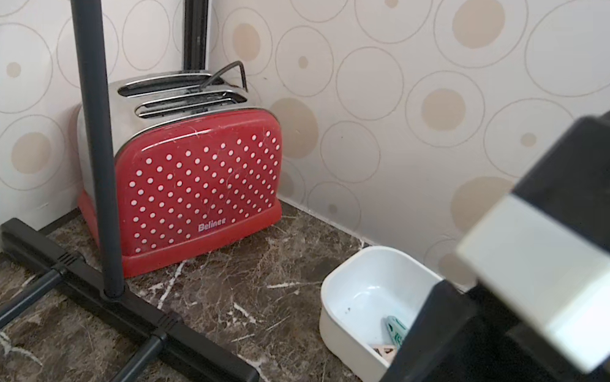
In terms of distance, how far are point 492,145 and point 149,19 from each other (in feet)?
1.79

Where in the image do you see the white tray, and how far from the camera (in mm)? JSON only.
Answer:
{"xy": [358, 280], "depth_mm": 568}

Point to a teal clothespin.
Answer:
[394,329]

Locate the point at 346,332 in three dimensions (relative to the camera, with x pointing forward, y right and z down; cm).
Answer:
(45.5, 4.2, 14.5)

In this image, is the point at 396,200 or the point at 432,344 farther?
the point at 396,200

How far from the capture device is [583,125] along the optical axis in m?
0.11

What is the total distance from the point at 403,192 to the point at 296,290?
0.815 feet

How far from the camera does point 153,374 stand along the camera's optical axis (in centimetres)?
42.9

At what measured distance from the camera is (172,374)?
43.5 centimetres

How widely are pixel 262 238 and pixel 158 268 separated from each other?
169mm

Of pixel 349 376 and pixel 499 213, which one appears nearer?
pixel 499 213

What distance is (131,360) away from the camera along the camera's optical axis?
1.322ft

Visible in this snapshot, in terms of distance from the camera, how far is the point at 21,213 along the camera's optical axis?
1.791 feet

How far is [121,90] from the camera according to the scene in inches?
20.19

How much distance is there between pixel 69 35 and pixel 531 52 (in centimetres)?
59.4

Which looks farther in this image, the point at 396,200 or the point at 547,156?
the point at 396,200

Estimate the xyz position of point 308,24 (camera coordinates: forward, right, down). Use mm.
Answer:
(651, 1, -242)

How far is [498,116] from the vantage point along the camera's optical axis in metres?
0.59

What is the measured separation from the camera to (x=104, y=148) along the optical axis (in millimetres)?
352
